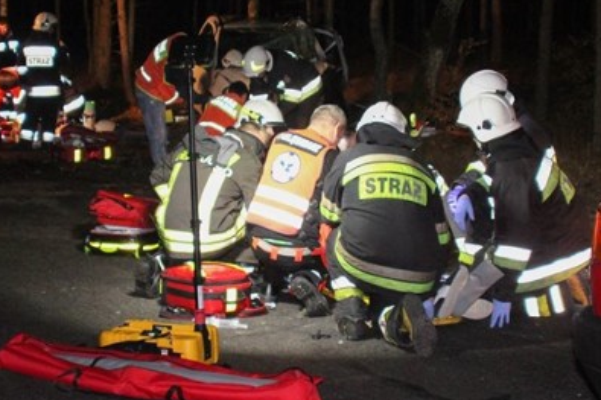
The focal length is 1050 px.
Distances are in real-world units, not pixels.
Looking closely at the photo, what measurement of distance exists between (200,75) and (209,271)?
15.9 ft

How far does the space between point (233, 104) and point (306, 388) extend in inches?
183

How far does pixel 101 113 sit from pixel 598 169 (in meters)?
13.4

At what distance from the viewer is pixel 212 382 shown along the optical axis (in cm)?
536

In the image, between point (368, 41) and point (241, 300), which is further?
point (368, 41)

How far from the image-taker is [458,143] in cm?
1525

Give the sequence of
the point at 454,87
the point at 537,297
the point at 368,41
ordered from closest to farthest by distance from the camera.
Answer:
the point at 537,297 < the point at 454,87 < the point at 368,41

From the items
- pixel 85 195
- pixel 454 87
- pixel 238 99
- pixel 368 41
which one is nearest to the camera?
pixel 238 99

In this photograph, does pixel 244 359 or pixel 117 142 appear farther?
pixel 117 142

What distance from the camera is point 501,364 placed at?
6.18 metres

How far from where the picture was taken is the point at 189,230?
24.7 feet

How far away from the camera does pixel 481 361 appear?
6.23 m

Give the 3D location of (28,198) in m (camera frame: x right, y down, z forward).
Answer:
(-3.12, -0.02, 11.86)

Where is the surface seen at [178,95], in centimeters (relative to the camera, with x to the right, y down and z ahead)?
(-139, -120, 1186)

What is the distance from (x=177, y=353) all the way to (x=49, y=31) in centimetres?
971

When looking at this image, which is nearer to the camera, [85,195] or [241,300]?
[241,300]

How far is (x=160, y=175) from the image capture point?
320 inches

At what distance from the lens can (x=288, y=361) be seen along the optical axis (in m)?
6.21

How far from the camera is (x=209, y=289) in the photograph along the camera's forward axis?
22.8 feet

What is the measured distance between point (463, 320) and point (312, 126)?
5.89 feet

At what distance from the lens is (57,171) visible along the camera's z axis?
45.4 feet

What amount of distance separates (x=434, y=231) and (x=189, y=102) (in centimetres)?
175

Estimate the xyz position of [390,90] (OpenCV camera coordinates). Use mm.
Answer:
(2218, -2714, 26013)
